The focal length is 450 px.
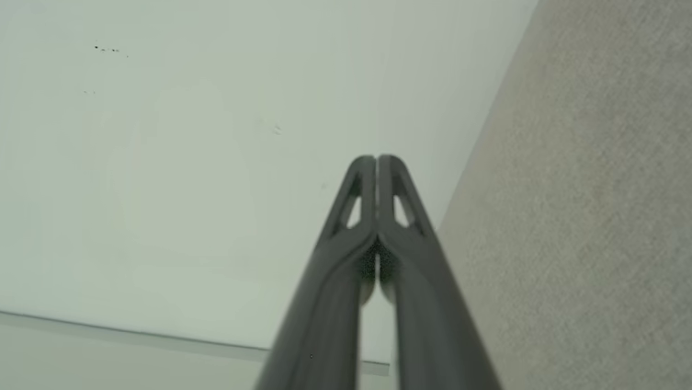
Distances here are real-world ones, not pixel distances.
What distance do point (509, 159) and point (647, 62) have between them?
0.510ft

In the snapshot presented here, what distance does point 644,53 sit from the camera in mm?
200

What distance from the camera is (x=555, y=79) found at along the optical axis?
28.6 centimetres

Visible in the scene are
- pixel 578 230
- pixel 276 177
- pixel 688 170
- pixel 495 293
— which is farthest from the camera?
pixel 276 177

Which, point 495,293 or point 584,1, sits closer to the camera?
point 584,1

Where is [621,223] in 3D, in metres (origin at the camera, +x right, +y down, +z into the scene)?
(0.131, 0.014, 0.207)

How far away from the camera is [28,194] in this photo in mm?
776

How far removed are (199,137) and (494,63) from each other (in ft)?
1.497

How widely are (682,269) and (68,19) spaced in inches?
27.93

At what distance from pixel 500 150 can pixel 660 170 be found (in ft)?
0.611

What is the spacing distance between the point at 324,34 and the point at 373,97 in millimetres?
116

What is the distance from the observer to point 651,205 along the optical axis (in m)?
0.189

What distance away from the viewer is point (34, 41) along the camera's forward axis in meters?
0.619

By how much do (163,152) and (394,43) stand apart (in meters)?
0.406

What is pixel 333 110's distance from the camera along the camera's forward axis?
663 mm

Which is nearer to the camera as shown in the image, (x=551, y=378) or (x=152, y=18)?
(x=551, y=378)

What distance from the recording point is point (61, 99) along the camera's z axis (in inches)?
26.74

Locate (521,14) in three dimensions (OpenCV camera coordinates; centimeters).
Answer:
(22.5, -23.1, 53.7)

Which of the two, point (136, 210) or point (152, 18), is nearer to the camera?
point (152, 18)

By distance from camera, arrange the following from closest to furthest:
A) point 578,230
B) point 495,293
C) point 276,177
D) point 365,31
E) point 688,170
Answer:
1. point 688,170
2. point 578,230
3. point 495,293
4. point 365,31
5. point 276,177

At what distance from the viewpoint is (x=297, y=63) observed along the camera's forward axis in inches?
24.27

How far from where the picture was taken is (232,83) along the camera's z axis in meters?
0.645

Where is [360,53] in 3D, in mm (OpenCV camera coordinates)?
(20, -195, 598)
